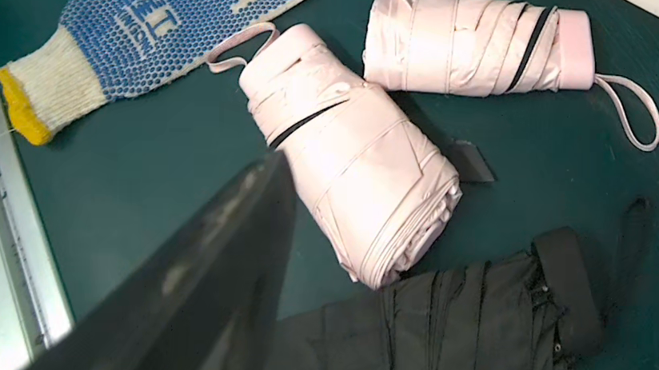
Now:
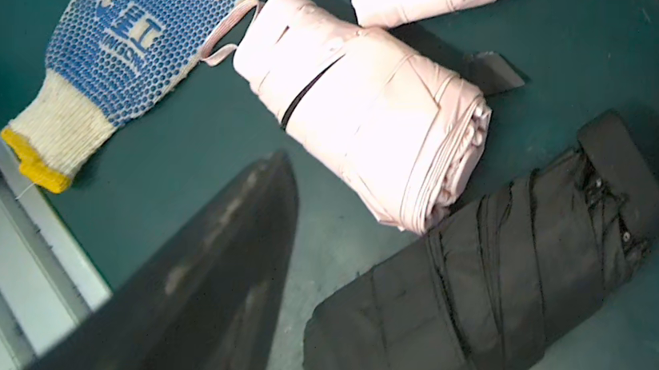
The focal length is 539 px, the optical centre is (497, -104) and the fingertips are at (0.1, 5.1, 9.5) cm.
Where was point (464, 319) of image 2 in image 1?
out of view
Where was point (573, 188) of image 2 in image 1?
[522, 286]
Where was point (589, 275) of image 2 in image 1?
out of view
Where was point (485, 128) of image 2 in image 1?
[452, 208]
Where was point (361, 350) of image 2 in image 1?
out of view
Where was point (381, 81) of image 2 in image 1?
[375, 134]
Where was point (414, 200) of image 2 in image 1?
[378, 253]
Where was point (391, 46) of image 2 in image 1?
[389, 106]
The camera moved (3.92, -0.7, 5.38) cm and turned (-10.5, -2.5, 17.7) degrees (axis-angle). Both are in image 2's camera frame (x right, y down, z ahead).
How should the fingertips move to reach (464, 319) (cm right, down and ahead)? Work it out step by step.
In image 1: out of view, so can't triangulate
Depth by eye ≈ 23.6 cm
Right of the camera ≈ -1.4 cm
Down from the camera ≈ 17.3 cm
From the fingertips = (right, down, depth) - fingertips = (-1.4, 17.3, 23.6) - (0.1, 5.1, 9.5) = (-1.5, 12.2, 14.1) cm
Between the fingers? no
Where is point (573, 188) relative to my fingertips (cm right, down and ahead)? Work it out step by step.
In image 1: (522, 286)
Lens distortion: small, but non-square pixels can throw off triangulation
Depth by eye ≈ 26.2 cm
Right of the camera ≈ 3.7 cm
Down from the camera ≈ 13.3 cm
From the fingertips = (right, down, depth) - fingertips = (3.7, 13.3, 26.2) - (0.1, 5.1, 9.5) = (3.6, 8.2, 16.7) cm
Between the fingers? no
